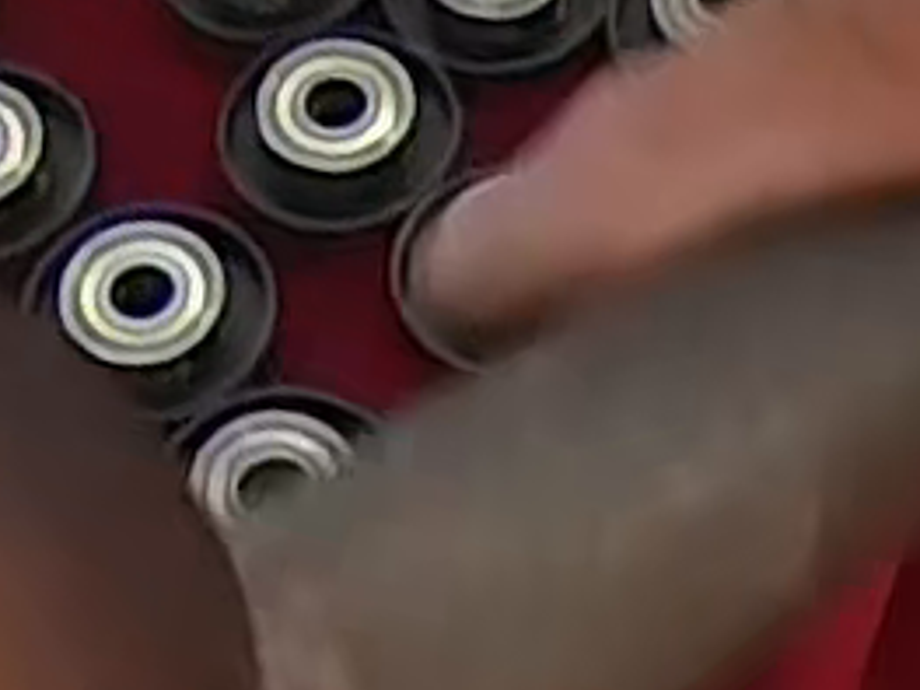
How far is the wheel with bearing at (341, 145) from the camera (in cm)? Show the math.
Opposite edges: (219, 133), (463, 133)
Physical size ≈ 3.3 cm
Size in pixels = 463 − 219 = 244 px
Focal length ≈ 2190 px
Depth = focal length × physical size / size in pixels = 2190 × 3.3 / 244 = 29.6 cm
